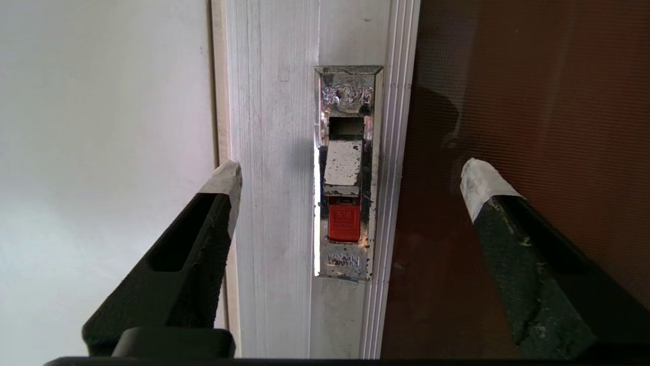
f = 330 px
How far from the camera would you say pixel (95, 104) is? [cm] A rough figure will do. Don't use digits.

Thirty-seven centimetres

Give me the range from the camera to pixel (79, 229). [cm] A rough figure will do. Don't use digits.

Forty-two centimetres

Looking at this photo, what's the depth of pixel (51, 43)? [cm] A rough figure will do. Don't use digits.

Thirty-five centimetres

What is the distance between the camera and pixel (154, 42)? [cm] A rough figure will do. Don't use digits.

Thirty-four centimetres

